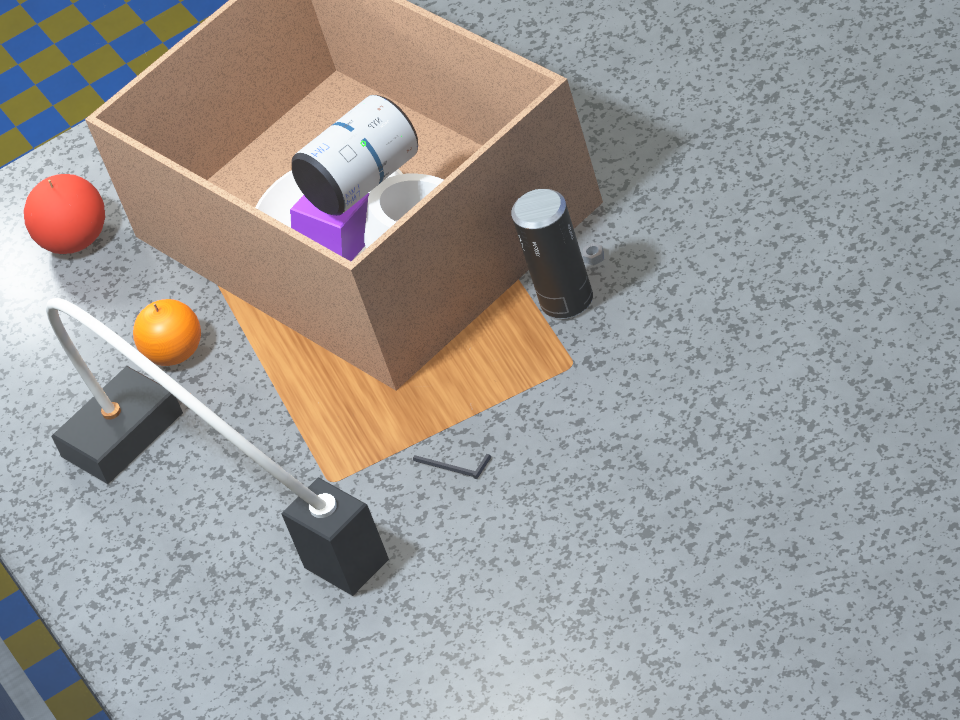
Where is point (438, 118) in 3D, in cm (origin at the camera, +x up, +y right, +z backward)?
(25.2, -4.3, -350.7)

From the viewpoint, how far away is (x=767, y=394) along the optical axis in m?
3.151

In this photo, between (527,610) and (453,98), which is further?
(453,98)

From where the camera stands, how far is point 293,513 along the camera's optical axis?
3.074m

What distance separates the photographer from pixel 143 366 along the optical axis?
2979mm

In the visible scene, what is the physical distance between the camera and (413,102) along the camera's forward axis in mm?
3525

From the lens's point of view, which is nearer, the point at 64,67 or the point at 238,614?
the point at 238,614

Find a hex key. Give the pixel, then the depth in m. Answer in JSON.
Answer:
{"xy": [453, 467], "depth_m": 3.174}

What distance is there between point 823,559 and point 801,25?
71.9cm

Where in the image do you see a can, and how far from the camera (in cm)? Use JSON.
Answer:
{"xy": [552, 253], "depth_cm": 321.2}

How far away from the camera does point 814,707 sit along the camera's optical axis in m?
2.892

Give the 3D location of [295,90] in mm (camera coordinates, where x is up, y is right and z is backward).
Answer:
(287, -196, -3579)

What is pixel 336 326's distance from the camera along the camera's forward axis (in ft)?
10.724

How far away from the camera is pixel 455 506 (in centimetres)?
314.7

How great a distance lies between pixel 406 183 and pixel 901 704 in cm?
78.3

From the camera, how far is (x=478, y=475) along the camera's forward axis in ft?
10.375

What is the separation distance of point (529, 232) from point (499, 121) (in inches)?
9.78

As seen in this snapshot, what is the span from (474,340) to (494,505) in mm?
218

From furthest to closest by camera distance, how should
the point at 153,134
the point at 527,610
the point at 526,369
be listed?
the point at 153,134 > the point at 526,369 > the point at 527,610
